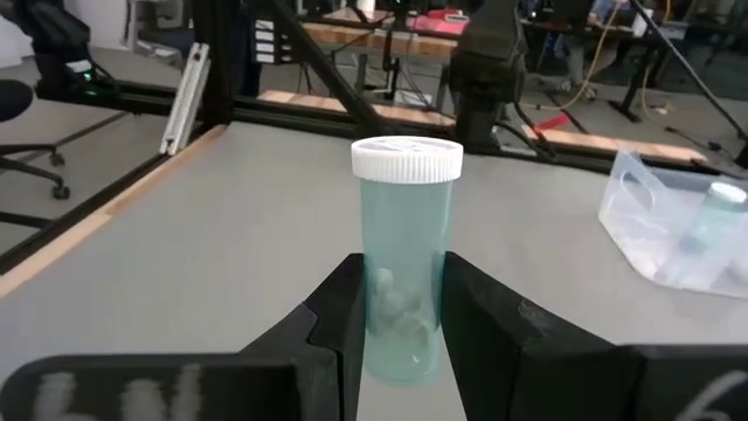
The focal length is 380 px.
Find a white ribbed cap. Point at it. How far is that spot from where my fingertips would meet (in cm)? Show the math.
Where the fingertips would meet: pixel (408, 272), depth ≈ 10.9 cm
White ribbed cap: pixel (399, 159), depth ≈ 8.1 cm
Forward = object depth - fingertip depth = 8.1 - 10.9 = -2.8 cm
Right of the fingertips ≈ -0.5 cm
Down from the fingertips ≈ -2.9 cm
Total distance = √(forward² + right² + down²) = √((-2.8)² + (-0.5)² + (-2.9)²) = 4.1 cm
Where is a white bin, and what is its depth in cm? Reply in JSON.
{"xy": [652, 199], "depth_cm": 31.7}
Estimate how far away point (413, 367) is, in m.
0.099
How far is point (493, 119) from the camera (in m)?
0.497
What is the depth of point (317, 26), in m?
1.467
